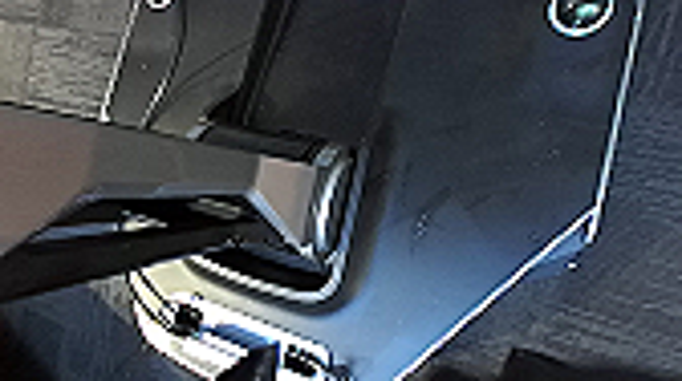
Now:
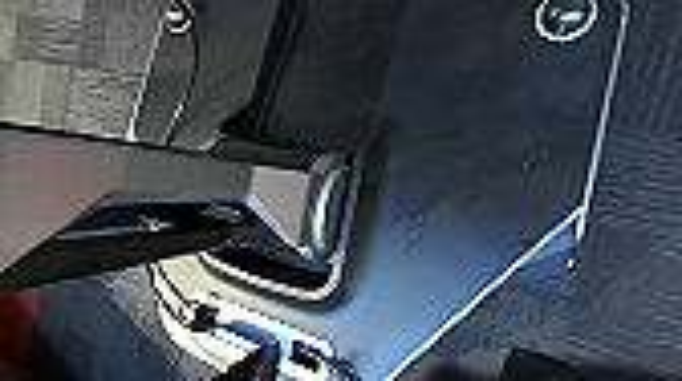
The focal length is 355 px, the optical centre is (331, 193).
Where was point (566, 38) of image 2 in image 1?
[581, 31]
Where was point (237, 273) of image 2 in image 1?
[227, 273]
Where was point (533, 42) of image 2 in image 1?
[547, 35]
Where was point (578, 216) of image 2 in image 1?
[590, 217]
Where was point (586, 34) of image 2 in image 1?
[601, 29]
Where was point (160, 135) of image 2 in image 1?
[139, 118]
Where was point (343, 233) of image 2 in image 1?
[343, 232]
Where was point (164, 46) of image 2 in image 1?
[141, 24]
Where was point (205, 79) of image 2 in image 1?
[189, 60]
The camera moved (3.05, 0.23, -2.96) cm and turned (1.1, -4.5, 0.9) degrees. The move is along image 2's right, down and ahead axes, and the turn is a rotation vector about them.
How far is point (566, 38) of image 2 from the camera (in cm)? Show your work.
Match in image 1: (581, 31)
Lens distortion: small
With the camera's turn undone = (581, 31) rotated by (-1.1, 4.5, -0.9) degrees = (620, 25)
Disparity in x = 620 - 566 = 54 px
Pixels from centre = 620 - 331 = 289 px
Depth = (focal length × move right - pixels from centre × move ahead) / disparity = (355 × 3.05 - 289 × (-2.96)) / 54 = (1082.75 - (-855.44)) / 54 = 1938.19 / 54 = 35.9 cm
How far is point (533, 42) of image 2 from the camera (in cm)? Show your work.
Match in image 1: (547, 35)
Lens distortion: small
With the camera's turn undone = (547, 35) rotated by (-1.1, 4.5, -0.9) degrees = (582, 31)
Disparity in x = 582 - 533 = 49 px
Pixels from centre = 582 - 331 = 251 px
Depth = (focal length × move right - pixels from centre × move ahead) / disparity = (355 × 3.05 - 251 × (-2.96)) / 49 = (1082.75 - (-742.96)) / 49 = 1825.71 / 49 = 37.3 cm
